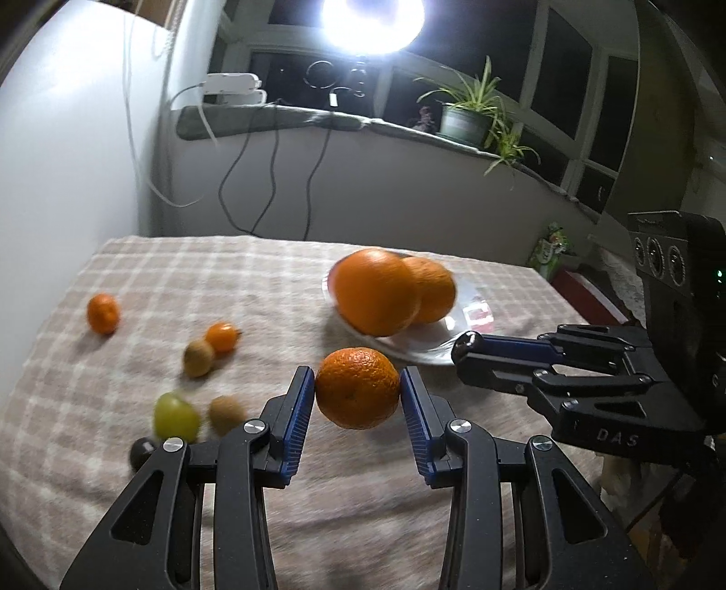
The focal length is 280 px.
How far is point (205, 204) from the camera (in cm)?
54.3
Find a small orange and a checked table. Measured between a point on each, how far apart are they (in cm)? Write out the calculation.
Small orange: at (357, 388), depth ~ 11.1 cm
Checked table: at (227, 282), depth ~ 28.2 cm
Offset in the image plane ~ 15.4 cm
Depth offset = 28.2 - 11.1 = 17.1 cm
Straight-line distance = sqrt(offset in the image plane**2 + depth offset**2) = sqrt(15.4**2 + 17.1**2) = 23.0 cm
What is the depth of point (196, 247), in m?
0.323
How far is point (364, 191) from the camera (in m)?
0.634
